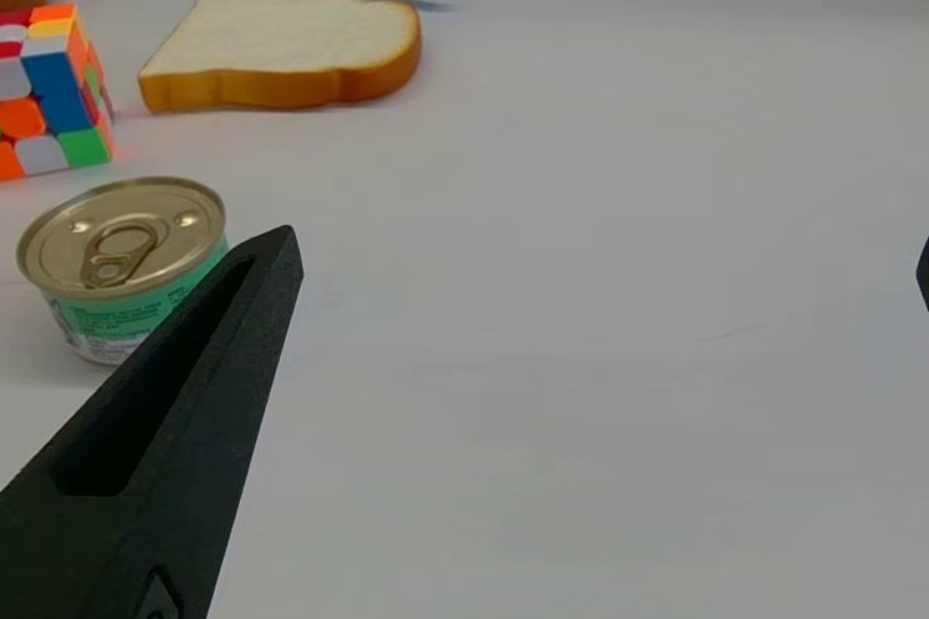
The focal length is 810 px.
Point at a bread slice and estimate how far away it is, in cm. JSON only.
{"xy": [263, 50], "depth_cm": 47.7}
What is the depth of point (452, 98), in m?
0.475
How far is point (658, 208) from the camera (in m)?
0.391
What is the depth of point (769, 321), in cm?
33.4
